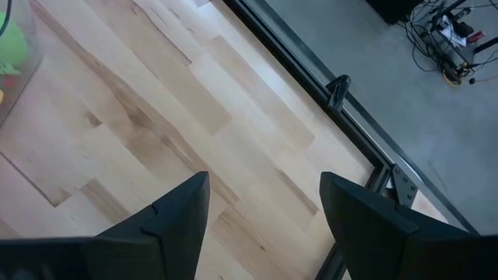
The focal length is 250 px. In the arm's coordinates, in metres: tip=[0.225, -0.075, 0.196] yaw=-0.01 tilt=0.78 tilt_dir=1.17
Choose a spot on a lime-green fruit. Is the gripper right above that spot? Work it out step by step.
Lime-green fruit: pixel (14, 50)
Where the gripper would land: (192, 210)
Offset right in the picture ≈ -0.191 m
Offset up in the picture ≈ 0.142 m
Picture right, in the arm's axes = (cos(yaw), sin(yaw)) = (cos(-0.01), sin(-0.01)) = (1.000, -0.010)
Picture up, in the arm's axes = (-sin(yaw), cos(yaw)) = (0.010, 1.000)
Move = offset right × picture right + offset up × picture up = -0.191 × (1.000, -0.010) + 0.142 × (0.010, 1.000) = (-0.190, 0.144) m
Target = tip + move = (0.225, -0.075) + (-0.190, 0.144) = (0.035, 0.069) m
Distance to move = √((-0.190)² + 0.144²) = 0.238 m
Lined up (within 0.02 m)? 0.238 ≥ 0.02, so no
